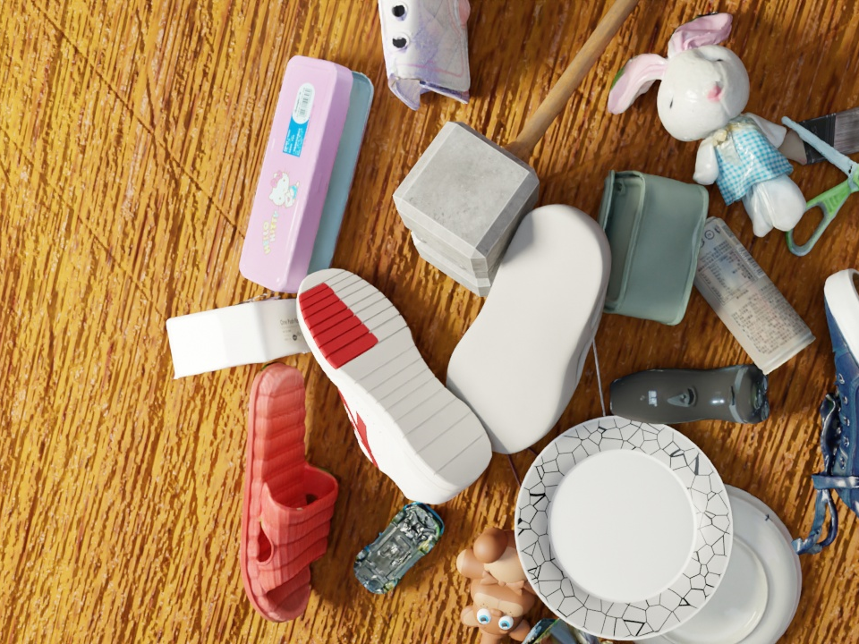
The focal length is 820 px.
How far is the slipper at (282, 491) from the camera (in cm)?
75.9
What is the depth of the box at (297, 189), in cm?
76.0
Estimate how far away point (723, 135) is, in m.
0.619
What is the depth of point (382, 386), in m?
0.706
